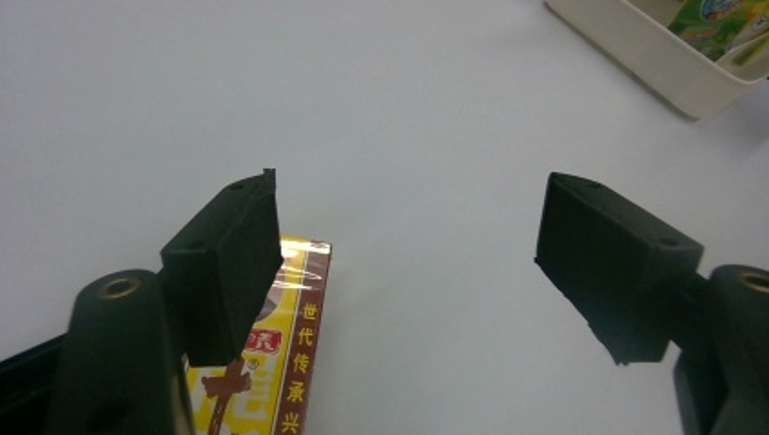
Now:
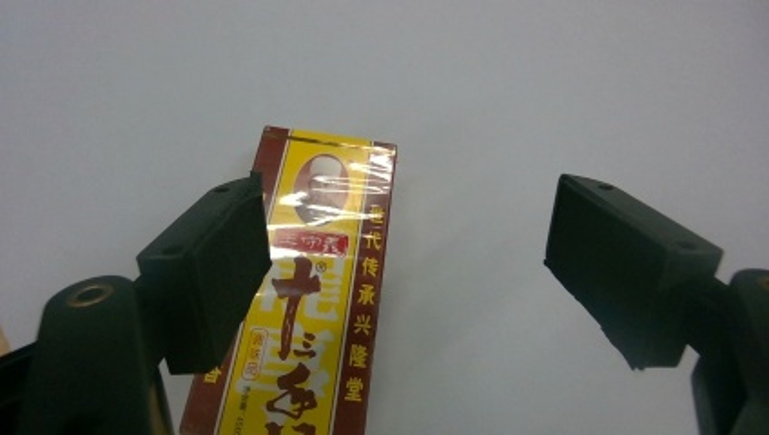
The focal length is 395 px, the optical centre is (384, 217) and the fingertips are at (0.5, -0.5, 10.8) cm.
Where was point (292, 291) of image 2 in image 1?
[221, 389]
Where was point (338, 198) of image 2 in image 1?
[274, 295]
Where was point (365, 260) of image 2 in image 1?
[296, 356]
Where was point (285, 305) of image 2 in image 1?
[214, 404]
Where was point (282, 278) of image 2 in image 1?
[212, 376]
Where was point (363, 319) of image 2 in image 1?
[291, 418]
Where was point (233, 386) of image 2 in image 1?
out of view
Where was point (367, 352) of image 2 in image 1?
out of view
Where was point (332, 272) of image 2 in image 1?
[264, 370]
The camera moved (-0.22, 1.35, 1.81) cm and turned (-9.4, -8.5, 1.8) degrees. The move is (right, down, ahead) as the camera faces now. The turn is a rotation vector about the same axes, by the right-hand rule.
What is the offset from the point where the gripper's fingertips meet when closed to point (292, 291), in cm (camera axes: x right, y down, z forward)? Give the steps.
Match in image 1: (221, 389)
Lens distortion: small, but the parallax is too slight for a reliable depth
Depth by eye: about 14.1 cm
Right of the camera = (x - centre x) * depth / focal length = (292 - 384) * 14.1 / 395 = -3.3 cm
Down from the camera = (y - centre y) * depth / focal length = (291 - 217) * 14.1 / 395 = 2.6 cm
From the fingertips = (right, down, depth) - fingertips = (-3.3, 2.6, 14.1) - (0.5, -0.5, 10.8) = (-3.8, 3.1, 3.3) cm
Is that point where the fingertips would close? no
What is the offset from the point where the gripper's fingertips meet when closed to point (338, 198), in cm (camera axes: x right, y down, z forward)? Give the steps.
Match in image 1: (274, 295)
Lens distortion: small
Without the rotation = (274, 295) rotated by (9.4, 8.5, -1.8) degrees = (338, 230)
Shift in y = 230 - 198 = 32 px
Pixels from centre = 230 - 217 = 13 px
Depth = (focal length * move down - pixels from centre * move ahead) / shift = (395 * 1.35 - 13 * 1.81) / 32 = (533.25 - 23.53) / 32 = 509.72 / 32 = 15.9 cm
Right of the camera = (x - centre x) * depth / focal length = (338 - 384) * 15.9 / 395 = -1.9 cm
Down from the camera = (y - centre y) * depth / focal length = (198 - 217) * 15.9 / 395 = -0.8 cm
From the fingertips = (right, down, depth) - fingertips = (-1.9, -0.8, 15.9) - (0.5, -0.5, 10.8) = (-2.4, -0.3, 5.1) cm
Is that point where the fingertips would close? no
